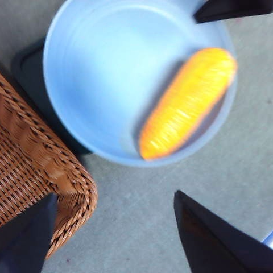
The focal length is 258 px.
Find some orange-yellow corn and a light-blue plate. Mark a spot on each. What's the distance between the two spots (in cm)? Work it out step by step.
Orange-yellow corn: at (186, 102), depth ≈ 27.7 cm
Light-blue plate: at (100, 73), depth ≈ 31.1 cm
Difference in the image plane ≈ 10.2 cm
Depth difference = 31.1 − 27.7 = 3.4 cm
Straight-line distance = √(difference in the image plane² + depth difference²) = √(10.2² + 3.4²) = 10.8 cm
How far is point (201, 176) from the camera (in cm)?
35.0
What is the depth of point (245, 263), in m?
0.07
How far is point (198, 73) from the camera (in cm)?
27.4
